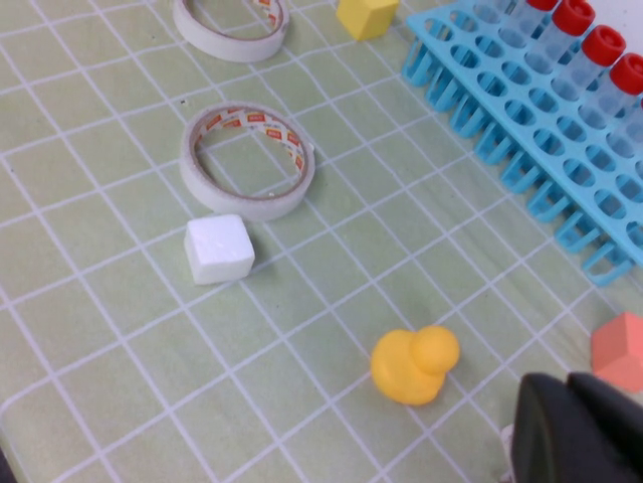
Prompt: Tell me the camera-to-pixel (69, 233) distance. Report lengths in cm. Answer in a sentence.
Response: Relative to the camera, pixel (69, 233) sits at a depth of 37.3 cm.

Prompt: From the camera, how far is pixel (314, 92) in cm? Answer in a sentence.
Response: The estimated depth of pixel (314, 92) from the camera is 50.3 cm.

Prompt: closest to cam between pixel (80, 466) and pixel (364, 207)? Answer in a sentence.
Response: Comparing pixel (80, 466) with pixel (364, 207), the nearer to the camera is pixel (80, 466).

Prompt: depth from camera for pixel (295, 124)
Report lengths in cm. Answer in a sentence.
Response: The range from the camera to pixel (295, 124) is 47.7 cm.

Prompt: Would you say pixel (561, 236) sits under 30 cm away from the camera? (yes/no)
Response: no

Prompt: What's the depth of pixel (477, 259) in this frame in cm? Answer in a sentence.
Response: Pixel (477, 259) sits 46.2 cm from the camera.

